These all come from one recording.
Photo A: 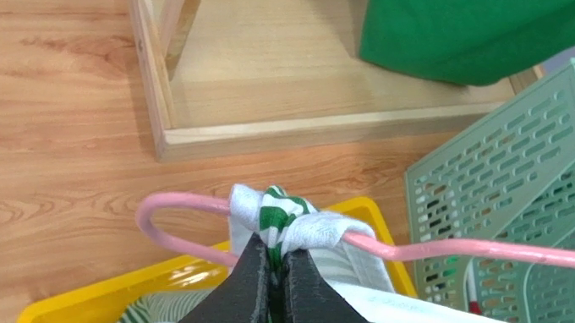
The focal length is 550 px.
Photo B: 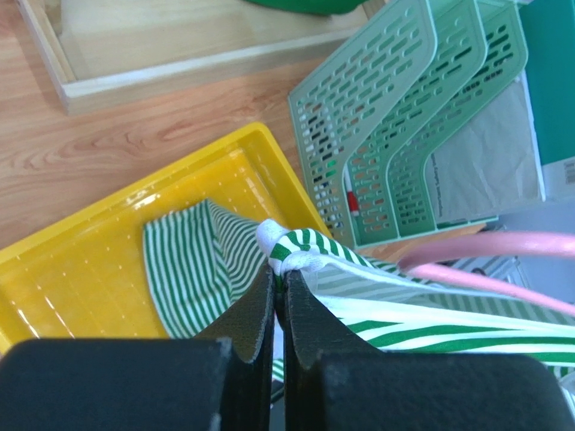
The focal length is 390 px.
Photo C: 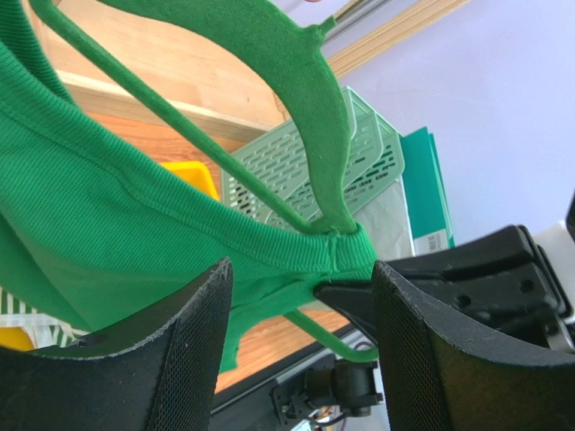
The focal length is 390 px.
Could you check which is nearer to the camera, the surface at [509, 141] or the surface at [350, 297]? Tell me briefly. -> The surface at [350, 297] is in front.
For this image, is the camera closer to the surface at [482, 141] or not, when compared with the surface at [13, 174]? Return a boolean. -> false
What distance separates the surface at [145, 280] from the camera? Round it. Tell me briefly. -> Roughly 19 centimeters from the viewpoint.
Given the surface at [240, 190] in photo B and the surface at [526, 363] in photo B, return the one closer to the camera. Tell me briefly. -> Should be the surface at [526, 363] in photo B.
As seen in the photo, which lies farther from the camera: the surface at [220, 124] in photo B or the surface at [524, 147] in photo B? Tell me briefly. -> The surface at [220, 124] in photo B is deeper.
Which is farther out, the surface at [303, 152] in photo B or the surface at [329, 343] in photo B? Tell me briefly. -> Farther: the surface at [303, 152] in photo B
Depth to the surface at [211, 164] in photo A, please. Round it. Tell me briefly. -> I'd estimate 62 centimeters.
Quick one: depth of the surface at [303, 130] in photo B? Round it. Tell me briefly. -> Approximately 60 centimeters.
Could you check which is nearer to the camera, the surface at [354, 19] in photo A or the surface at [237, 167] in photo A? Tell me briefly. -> It looks like the surface at [237, 167] in photo A is nearer.
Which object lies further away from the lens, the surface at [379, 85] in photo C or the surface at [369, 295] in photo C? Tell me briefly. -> The farther one is the surface at [379, 85] in photo C.
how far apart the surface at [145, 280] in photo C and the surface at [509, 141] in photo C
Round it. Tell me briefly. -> About 79 centimeters.
